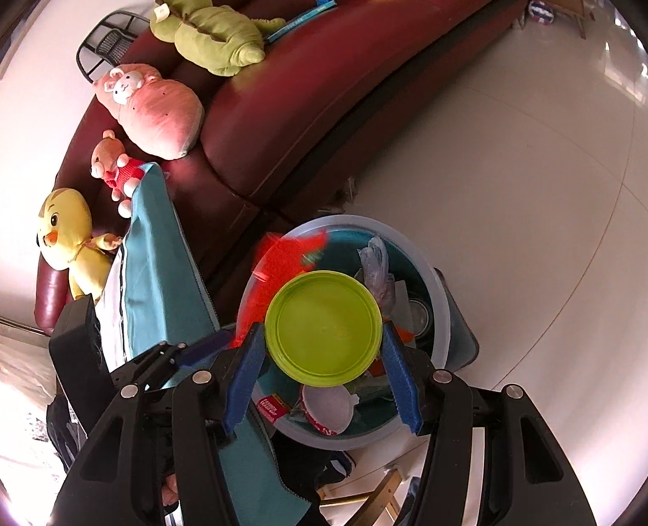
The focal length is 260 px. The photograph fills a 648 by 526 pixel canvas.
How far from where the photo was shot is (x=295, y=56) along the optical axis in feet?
1.48

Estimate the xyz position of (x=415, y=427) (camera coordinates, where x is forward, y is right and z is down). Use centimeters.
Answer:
(6.4, 2.8, 5.1)

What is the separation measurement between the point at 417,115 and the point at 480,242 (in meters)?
0.48

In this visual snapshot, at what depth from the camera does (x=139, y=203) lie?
1.360 ft

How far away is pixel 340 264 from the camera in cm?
30.1

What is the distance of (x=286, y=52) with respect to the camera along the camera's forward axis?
18.43 inches

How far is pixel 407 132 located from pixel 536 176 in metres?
0.43

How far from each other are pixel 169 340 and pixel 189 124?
629 millimetres

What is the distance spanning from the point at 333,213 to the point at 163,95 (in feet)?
2.22

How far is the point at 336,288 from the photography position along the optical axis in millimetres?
126

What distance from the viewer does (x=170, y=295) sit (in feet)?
0.95

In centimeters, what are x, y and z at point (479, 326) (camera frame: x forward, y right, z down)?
(50.0, 35.5, 14.4)

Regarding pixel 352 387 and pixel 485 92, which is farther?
pixel 485 92

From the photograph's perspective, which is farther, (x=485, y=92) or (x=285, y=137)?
(x=485, y=92)

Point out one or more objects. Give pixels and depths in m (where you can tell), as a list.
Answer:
- red wrapper (285, 257)
- bin (436, 295): 0.186 m
- lime-green round lid (325, 329): 0.125 m

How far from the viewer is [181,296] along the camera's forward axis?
0.986ft

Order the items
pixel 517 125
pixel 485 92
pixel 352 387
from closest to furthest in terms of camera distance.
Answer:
pixel 352 387 < pixel 517 125 < pixel 485 92

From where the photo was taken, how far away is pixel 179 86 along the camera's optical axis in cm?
58.8
